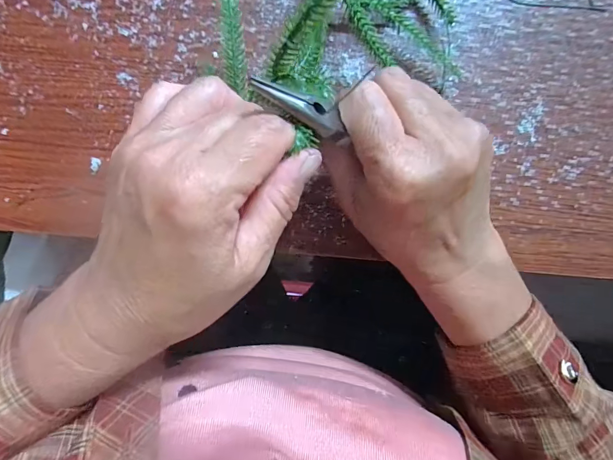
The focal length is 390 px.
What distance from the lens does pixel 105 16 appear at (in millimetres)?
231

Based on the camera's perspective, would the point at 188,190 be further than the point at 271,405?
No

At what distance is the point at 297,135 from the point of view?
0.157 metres

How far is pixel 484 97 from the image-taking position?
0.237 metres

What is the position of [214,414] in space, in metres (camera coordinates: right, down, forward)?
(-0.042, 0.085, 0.181)

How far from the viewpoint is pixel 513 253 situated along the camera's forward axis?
0.245 meters

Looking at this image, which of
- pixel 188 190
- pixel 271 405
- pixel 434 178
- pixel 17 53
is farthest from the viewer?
pixel 17 53

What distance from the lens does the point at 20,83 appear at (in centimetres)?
23.4

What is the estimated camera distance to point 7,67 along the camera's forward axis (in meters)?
0.232

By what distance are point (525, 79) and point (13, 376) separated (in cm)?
30.9

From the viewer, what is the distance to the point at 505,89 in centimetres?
23.7

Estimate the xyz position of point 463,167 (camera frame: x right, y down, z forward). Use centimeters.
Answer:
(6.5, -2.6, 15.6)

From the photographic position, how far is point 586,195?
0.242 metres

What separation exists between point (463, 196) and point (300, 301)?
0.956ft

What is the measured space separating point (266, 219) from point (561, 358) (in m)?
0.177

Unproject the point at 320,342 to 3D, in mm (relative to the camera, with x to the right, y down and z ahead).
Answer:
(15, 121, 417)

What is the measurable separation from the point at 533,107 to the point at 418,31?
0.088 m

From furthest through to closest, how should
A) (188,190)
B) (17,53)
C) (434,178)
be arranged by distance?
(17,53) > (434,178) > (188,190)

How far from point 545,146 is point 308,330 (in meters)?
0.288

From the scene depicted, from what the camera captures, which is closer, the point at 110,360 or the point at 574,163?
the point at 110,360

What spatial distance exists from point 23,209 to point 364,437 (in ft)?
0.764

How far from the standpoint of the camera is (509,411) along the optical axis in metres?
0.219

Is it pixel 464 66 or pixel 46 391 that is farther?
pixel 464 66
